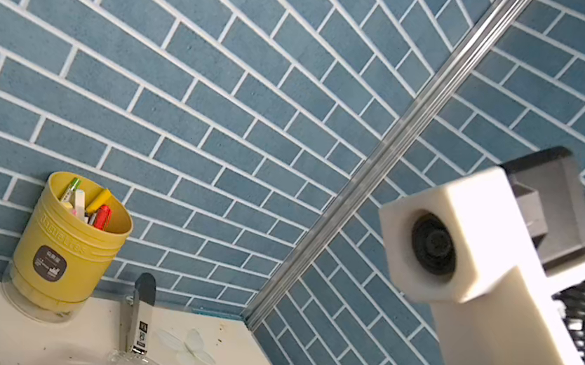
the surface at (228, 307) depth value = 38 in
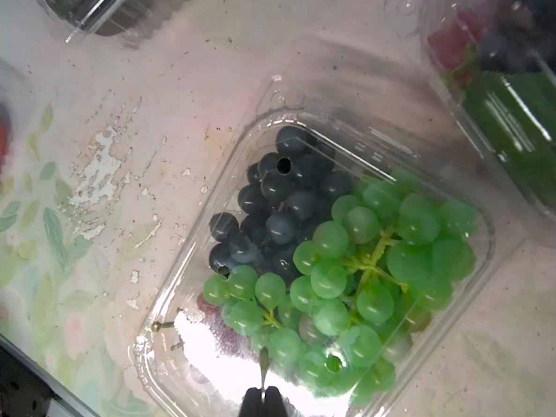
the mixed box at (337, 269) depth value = 7 in
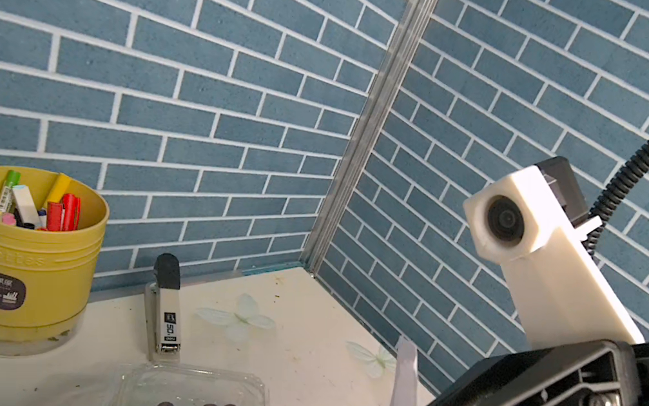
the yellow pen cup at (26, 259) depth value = 19 in
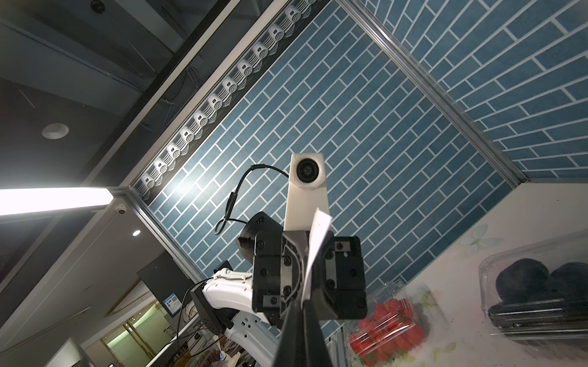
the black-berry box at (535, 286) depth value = 13 in
